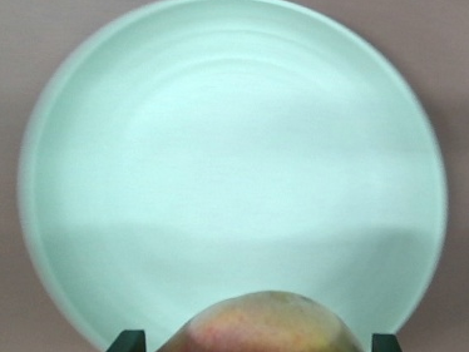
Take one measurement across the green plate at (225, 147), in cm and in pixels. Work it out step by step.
True span: about 22.2 cm
Opposite edges: (20, 174), (442, 167)
Span in pixels = sqrt((442 - 20)^2 + (174 - 167)^2) = 422 px
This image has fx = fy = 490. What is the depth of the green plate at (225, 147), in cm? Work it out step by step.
Depth = focal length * true span / span in pixels = 490 * 22.2 / 422 = 25.8 cm
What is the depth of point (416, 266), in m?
0.274
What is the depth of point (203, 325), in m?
0.144
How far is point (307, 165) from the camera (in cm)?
27.5
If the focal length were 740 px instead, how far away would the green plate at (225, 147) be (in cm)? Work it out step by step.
Depth = focal length * true span / span in pixels = 740 * 22.2 / 422 = 38.9 cm
